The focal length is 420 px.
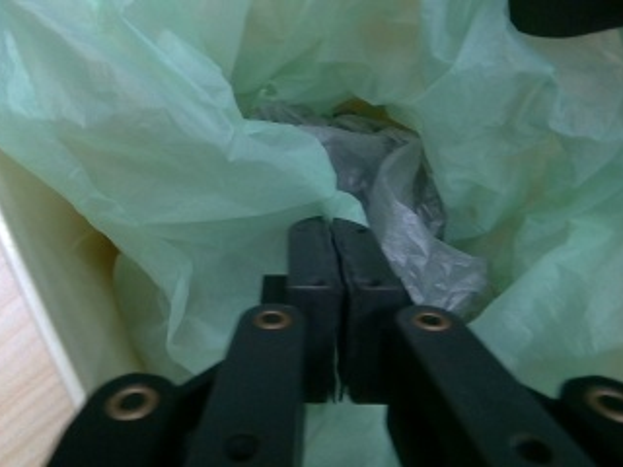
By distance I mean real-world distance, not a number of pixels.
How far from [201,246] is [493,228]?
0.477 feet

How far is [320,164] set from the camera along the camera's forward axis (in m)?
0.099

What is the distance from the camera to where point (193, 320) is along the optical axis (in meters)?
0.115

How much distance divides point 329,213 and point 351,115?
13.1 centimetres

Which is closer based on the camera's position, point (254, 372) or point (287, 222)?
point (254, 372)

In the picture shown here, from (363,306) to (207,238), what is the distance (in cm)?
4.4

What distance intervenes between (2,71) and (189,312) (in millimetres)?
69

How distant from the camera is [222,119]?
0.277ft

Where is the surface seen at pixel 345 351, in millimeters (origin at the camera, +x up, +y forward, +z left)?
(-22, 79, -6)

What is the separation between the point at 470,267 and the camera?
0.193 m

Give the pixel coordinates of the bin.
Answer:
[26, 263]

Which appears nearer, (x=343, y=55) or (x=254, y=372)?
(x=254, y=372)

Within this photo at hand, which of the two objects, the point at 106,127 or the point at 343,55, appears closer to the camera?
the point at 106,127

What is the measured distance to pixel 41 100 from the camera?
7.7 cm

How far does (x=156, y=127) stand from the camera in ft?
0.265

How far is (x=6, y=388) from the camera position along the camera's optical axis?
18.2 centimetres

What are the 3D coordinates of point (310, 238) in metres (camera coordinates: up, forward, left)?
(-0.001, 0.094, 0.000)

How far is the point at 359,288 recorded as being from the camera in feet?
0.250
